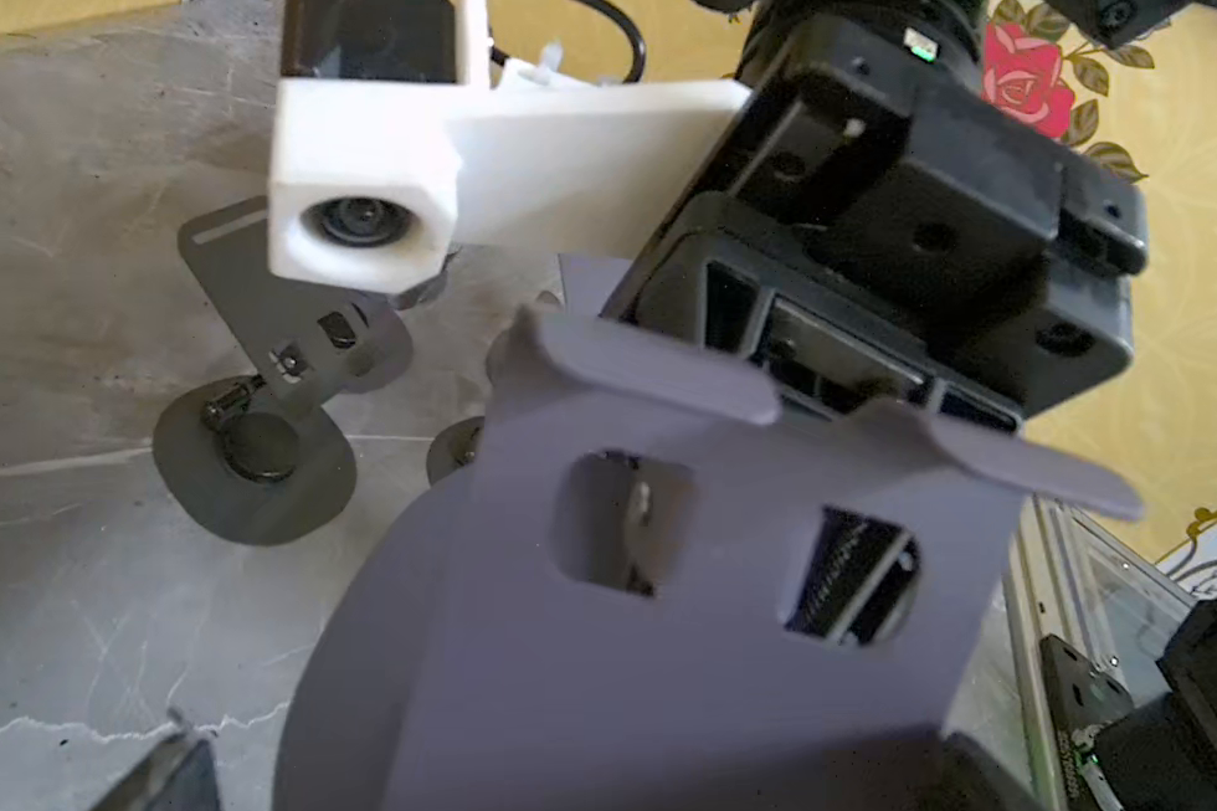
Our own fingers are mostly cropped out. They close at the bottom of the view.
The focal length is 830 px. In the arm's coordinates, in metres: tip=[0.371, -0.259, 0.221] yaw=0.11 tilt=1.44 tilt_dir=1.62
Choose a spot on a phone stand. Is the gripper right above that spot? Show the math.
Phone stand: at (589, 748)
Where the gripper would land: (550, 782)
Gap right in the picture ≈ -0.002 m
Gap up in the picture ≈ -0.004 m
Picture right, in the arm's axes = (cos(yaw), sin(yaw)) = (cos(0.11), sin(0.11)) = (0.994, 0.110)
Picture up, in the arm's axes = (-sin(yaw), cos(yaw)) = (-0.110, 0.994)
Move = gap right * picture right + gap up * picture up = -0.002 * (0.994, 0.110) + (-0.004) * (-0.110, 0.994) = (-0.002, -0.004) m
New position = tip + move = (0.371, -0.259) + (-0.002, -0.004) = (0.369, -0.263) m
Length of the move = sqrt((-0.002)^2 + (-0.004)^2) = 0.004 m
Lined up (within 0.02 m)? 0.004 < 0.02, so yes
